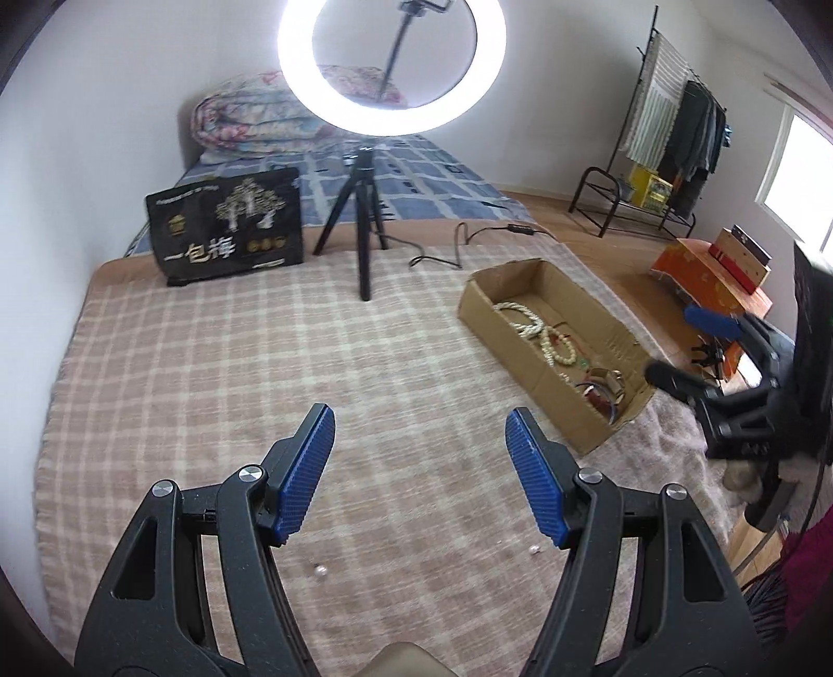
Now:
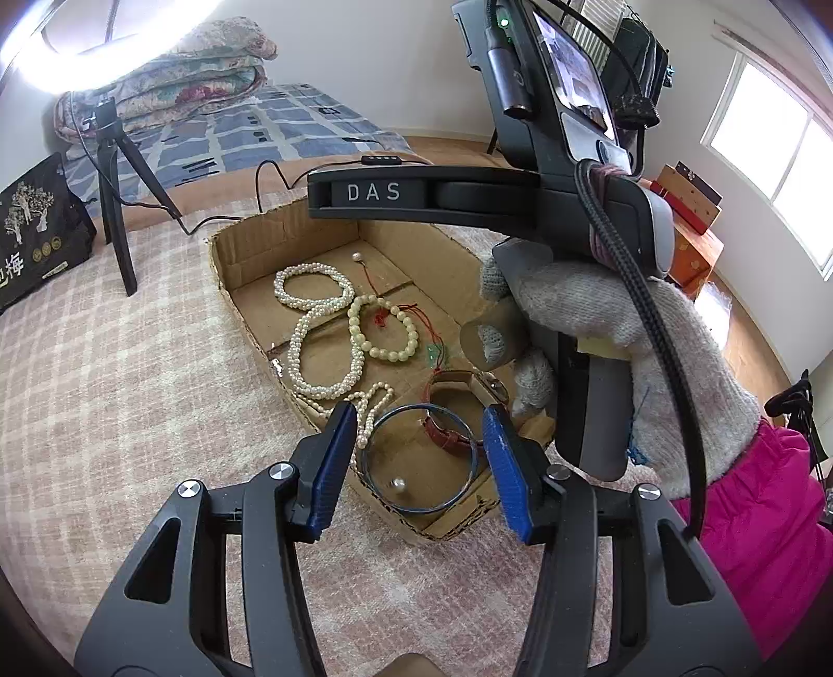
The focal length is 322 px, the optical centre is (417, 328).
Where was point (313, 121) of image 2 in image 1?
[446, 178]
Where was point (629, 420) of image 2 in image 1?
moved
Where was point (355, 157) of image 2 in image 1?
[500, 223]
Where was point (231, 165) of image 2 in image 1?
[404, 212]
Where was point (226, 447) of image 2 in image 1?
[485, 401]
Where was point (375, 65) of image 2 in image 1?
[476, 123]
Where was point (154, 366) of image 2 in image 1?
[419, 351]
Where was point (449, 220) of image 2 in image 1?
moved
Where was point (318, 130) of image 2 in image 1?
[456, 190]
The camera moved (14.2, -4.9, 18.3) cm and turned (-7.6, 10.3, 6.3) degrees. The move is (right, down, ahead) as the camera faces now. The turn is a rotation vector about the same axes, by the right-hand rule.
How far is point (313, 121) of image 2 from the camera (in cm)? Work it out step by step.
Match in image 1: (446, 178)
Lens distortion: too large to triangulate
Estimated depth ≈ 67.6 cm
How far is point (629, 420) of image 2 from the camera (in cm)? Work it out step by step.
Match in image 1: it moved, so can't triangulate
Estimated depth ≈ 9.4 cm
